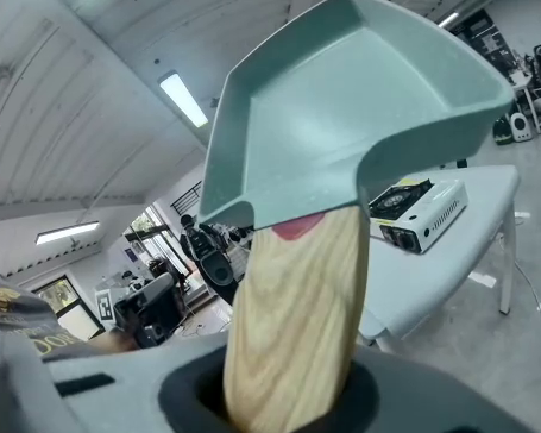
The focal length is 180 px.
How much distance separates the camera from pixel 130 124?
1879mm

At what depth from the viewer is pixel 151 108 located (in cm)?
188.7

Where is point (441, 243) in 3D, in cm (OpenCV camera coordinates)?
(44.7, 5.7, 35.4)

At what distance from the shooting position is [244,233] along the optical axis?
12.119 ft

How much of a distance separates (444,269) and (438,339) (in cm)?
90.0

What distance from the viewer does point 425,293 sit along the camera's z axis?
0.947ft

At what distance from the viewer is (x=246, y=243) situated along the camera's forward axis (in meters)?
3.682

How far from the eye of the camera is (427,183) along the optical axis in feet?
1.572

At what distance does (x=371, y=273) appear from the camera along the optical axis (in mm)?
460

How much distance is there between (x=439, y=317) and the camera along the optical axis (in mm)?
761

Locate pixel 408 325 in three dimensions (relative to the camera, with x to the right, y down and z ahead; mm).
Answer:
(286, 219, 271)

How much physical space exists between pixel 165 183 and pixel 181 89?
2.644m

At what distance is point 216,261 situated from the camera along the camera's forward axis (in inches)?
75.68

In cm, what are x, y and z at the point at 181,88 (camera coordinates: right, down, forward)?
(-93.5, -135.6, 163.1)
